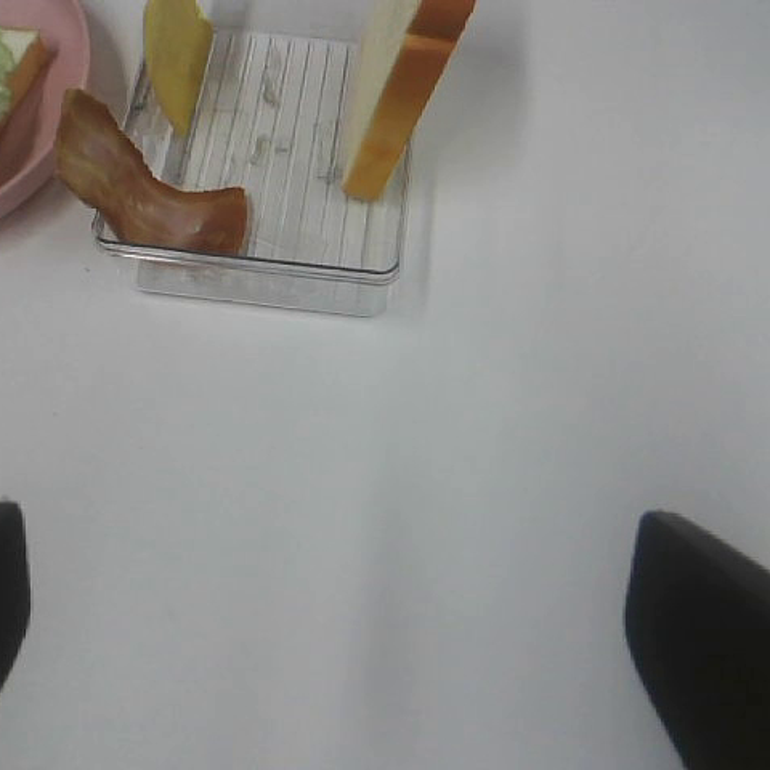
### Before approaching the bacon strip at [135, 191], how far must I move horizontally and vertically to be lined up, in mm?
left: 82, then up: 14

### Checking: how far is the bacon strip at [135, 191] from my camera right now, in mm? Digits only.
352

